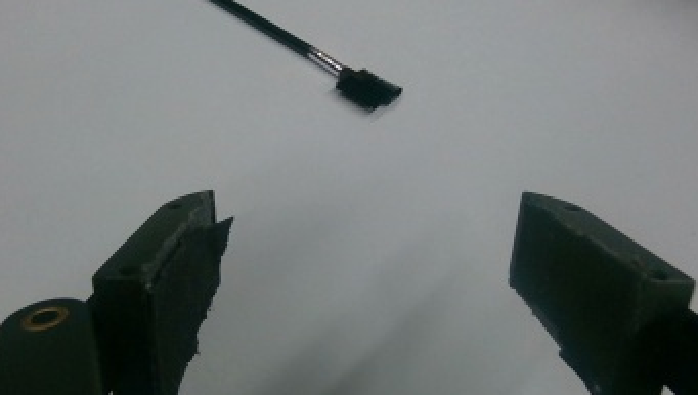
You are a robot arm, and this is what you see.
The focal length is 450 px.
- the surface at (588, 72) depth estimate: 24 centimeters.
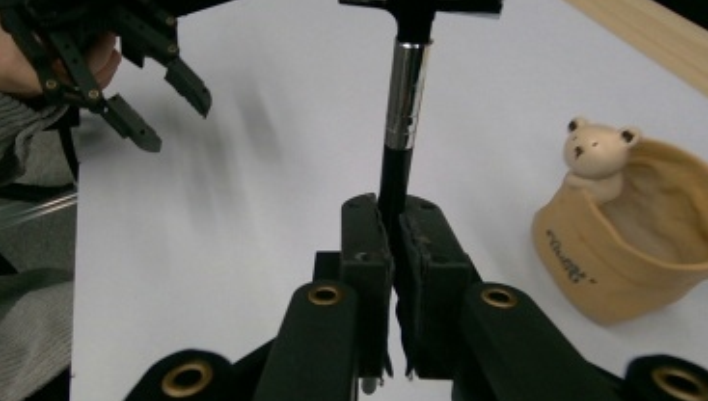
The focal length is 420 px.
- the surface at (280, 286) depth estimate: 28 centimeters.
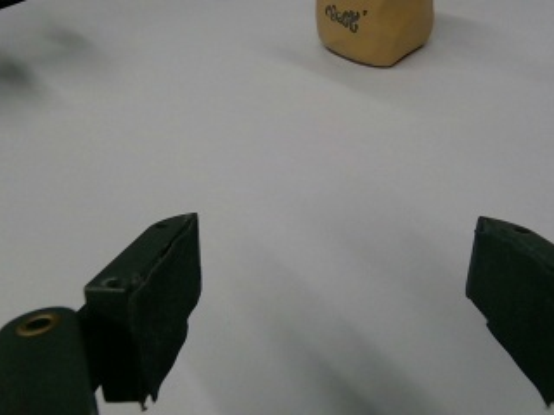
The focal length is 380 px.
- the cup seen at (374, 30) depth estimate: 24 centimeters.
